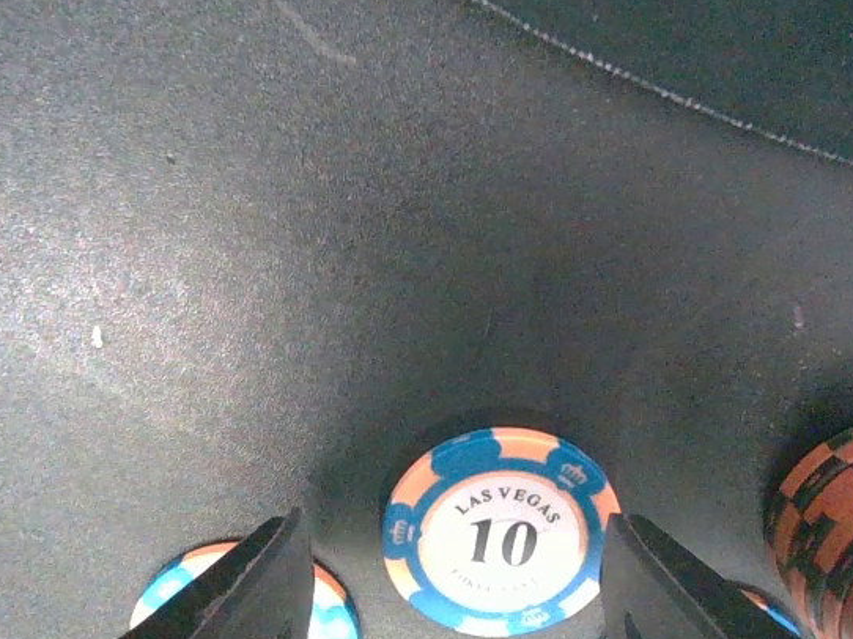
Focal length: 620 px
Input: Is a leftward move in the image the correct choice for getting from the blue-and-white chip at <496, 517> to the blue-white chip at <336, 631>?
Output: yes
Input: If the camera image is displayed rotated a half-turn, which side, right or left, would the blue-and-white chip at <496, 517> be on relative to the blue-white chip at <336, 631>?
Output: left
Input: A graduated filter darkens the photo progressively toward its bottom edge. Which of the blue-white chip at <336, 631> or the blue-and-white chip at <496, 517> gets darkened more?
Output: the blue-white chip
